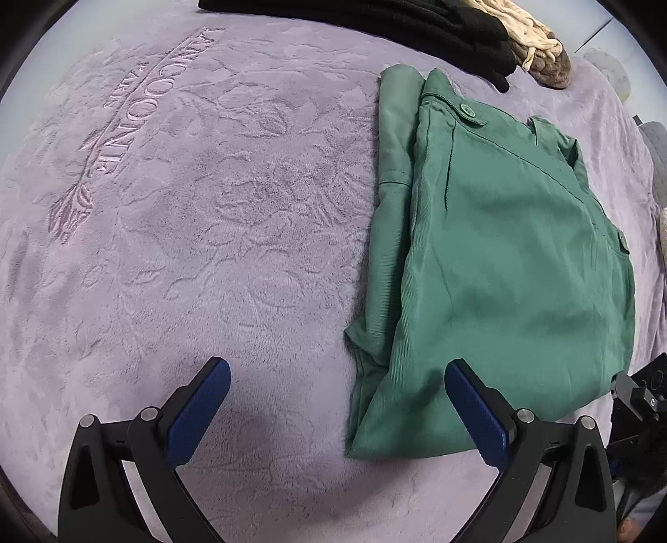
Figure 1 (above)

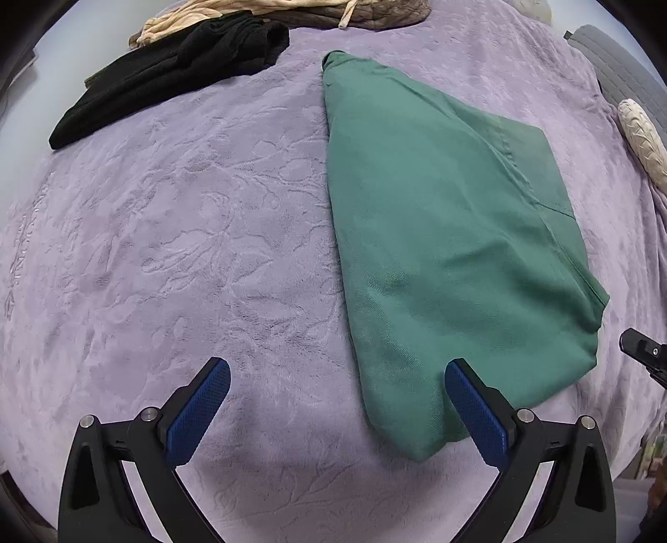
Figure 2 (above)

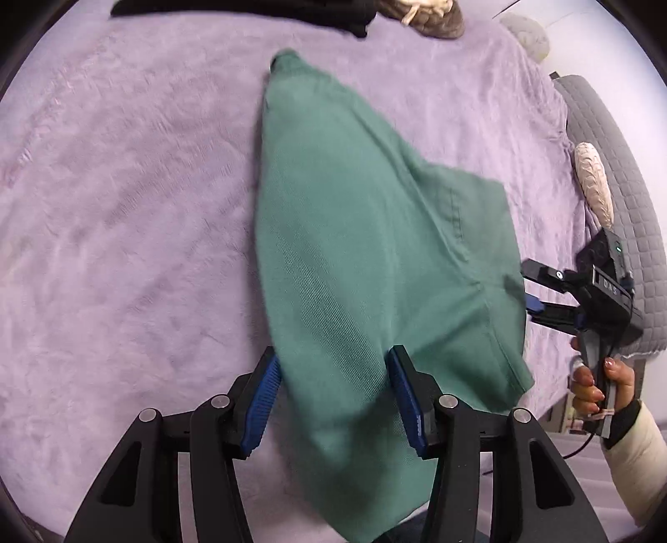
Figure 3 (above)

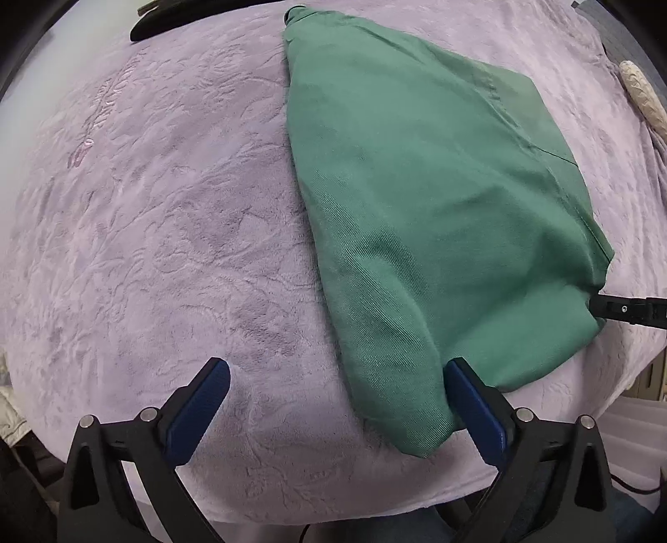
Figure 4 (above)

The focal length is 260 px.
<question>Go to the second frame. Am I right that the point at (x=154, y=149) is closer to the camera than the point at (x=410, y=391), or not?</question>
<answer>no</answer>
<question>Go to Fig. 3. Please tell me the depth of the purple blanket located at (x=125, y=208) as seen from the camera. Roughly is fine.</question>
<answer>129mm</answer>
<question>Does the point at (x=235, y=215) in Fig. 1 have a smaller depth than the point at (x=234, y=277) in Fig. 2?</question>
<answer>yes</answer>
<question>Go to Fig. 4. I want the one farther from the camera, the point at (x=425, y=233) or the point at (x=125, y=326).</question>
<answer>the point at (x=125, y=326)</answer>
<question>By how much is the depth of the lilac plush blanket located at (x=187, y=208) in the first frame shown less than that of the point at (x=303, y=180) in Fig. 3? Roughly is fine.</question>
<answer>38mm</answer>
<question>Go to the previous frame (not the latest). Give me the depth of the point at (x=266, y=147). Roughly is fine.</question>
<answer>162mm</answer>
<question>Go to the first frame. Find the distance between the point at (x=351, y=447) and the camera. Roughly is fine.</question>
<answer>106mm</answer>
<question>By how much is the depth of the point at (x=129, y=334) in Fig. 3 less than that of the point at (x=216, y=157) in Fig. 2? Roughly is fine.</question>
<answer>81mm</answer>
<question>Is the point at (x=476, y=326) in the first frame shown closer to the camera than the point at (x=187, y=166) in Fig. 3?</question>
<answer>yes</answer>
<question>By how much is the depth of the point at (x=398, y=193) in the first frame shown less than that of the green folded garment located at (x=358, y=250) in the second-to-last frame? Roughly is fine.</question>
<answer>27mm</answer>
